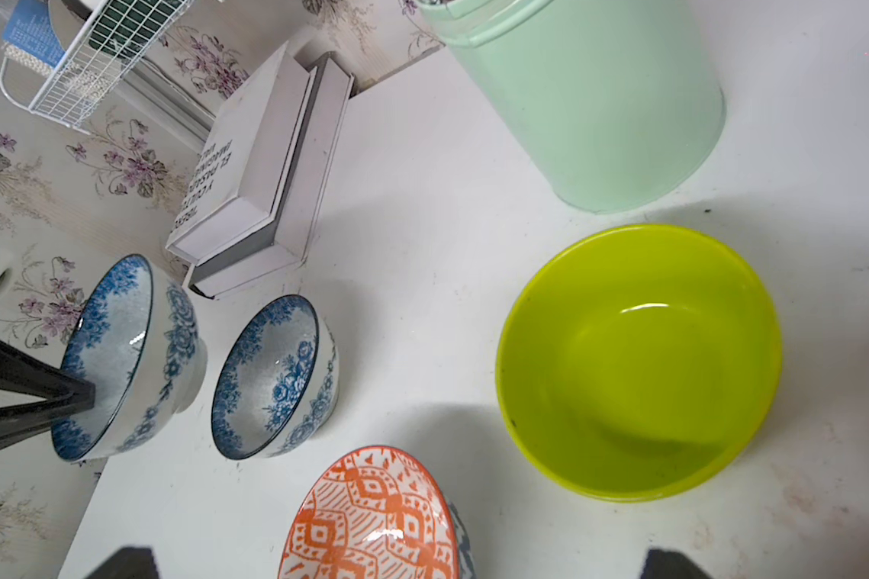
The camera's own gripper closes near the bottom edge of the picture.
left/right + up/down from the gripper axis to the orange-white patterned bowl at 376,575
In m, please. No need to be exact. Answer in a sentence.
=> Shift 0.01 m left and 0.17 m down.
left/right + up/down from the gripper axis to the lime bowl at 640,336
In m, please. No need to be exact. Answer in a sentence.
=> Move the gripper 0.12 m right and 0.04 m down.
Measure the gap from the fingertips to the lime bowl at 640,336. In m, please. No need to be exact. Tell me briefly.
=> 0.19 m away.
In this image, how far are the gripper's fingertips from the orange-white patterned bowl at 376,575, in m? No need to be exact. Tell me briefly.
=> Approximately 0.21 m.
